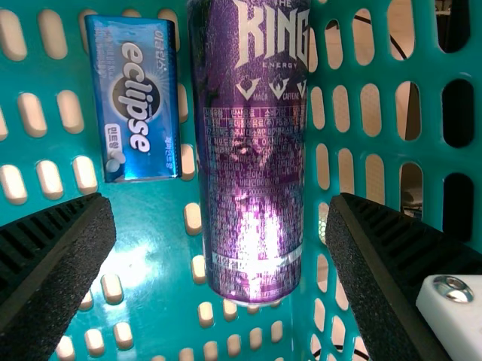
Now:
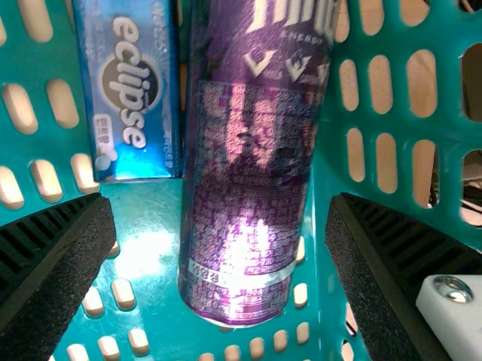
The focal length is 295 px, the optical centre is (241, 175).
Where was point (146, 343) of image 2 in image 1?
[130, 337]
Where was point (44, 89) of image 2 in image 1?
[55, 98]
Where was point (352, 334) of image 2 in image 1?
[322, 331]
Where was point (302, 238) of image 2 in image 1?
hidden
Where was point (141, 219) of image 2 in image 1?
[133, 218]
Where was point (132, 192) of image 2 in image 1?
[126, 193]
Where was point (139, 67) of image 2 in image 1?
[143, 83]
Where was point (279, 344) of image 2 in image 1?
[254, 342]
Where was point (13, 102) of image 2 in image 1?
[26, 109]
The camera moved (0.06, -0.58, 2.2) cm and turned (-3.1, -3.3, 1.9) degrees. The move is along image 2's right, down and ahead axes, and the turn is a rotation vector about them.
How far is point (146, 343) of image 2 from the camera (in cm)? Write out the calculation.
In image 1: (130, 337)
Lens distortion: small
With the camera's turn undone = (130, 337) rotated by (3.1, 3.3, -1.9) degrees = (157, 317)
Shift in y = 317 - 343 = -26 px
Pixels from centre = 317 - 175 = 142 px
Depth = (focal length * move down - pixels from centre * move ahead) / shift = (295 * (-0.58) - 142 * 2.2) / (-26) = (-171.1 - 312.4) / (-26) = -483.5 / (-26) = 18.6 cm
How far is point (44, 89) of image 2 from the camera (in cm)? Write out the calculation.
In image 1: (55, 98)
Lens distortion: small
With the camera's turn undone = (55, 98) rotated by (3.1, 3.3, -1.9) degrees = (73, 90)
Shift in x = 73 - 44 = 29 px
Pixels from centre = 73 - 241 = -168 px
Depth = (focal length * move right - pixels from centre * move ahead) / shift = (295 * 0.06 - (-168) * 2.2) / 29 = (17.7 - (-369.6)) / 29 = 387.3 / 29 = 13.4 cm
